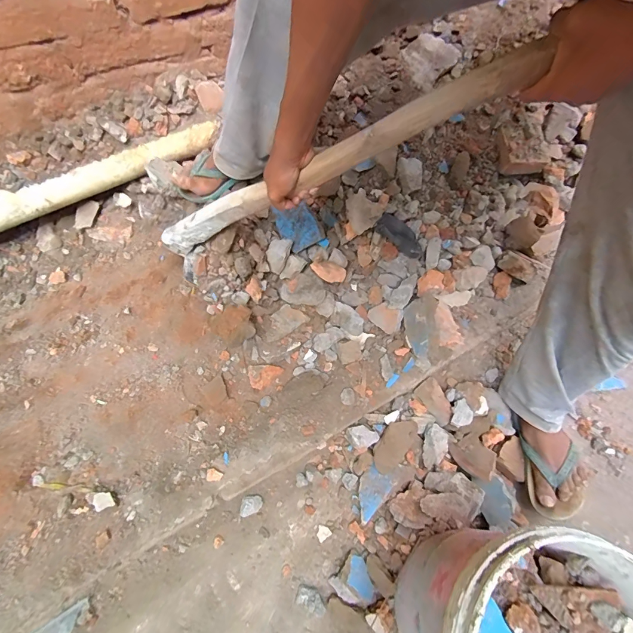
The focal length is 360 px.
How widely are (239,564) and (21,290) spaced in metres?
0.776

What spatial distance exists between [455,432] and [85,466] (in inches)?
30.15

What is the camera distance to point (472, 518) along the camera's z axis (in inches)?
28.41

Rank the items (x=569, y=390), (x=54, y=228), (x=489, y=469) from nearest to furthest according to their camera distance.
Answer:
(x=569, y=390)
(x=489, y=469)
(x=54, y=228)

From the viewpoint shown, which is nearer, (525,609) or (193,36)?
(525,609)

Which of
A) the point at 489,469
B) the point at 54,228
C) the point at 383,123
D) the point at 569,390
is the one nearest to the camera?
the point at 383,123

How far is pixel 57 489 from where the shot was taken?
2.179 ft

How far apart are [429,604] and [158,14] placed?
3.676ft

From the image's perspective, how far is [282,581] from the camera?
69.7cm

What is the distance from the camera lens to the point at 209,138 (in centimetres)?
84.9

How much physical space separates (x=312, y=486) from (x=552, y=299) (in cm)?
59.1

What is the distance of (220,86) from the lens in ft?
2.706

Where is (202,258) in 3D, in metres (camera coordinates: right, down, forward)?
(-0.240, -0.123, 0.756)

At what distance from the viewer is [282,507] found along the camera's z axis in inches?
29.78

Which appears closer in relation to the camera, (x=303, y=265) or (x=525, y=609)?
(x=525, y=609)

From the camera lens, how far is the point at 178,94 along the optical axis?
792 mm

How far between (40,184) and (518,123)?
1.023 meters

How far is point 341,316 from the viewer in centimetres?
81.1

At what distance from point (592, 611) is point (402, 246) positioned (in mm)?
645

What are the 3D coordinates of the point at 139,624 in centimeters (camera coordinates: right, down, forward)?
(-32.4, 56.4, 65.5)

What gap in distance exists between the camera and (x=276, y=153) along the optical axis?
50.8 cm

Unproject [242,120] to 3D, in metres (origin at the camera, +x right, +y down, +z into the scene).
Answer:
(-0.131, -0.345, 0.631)
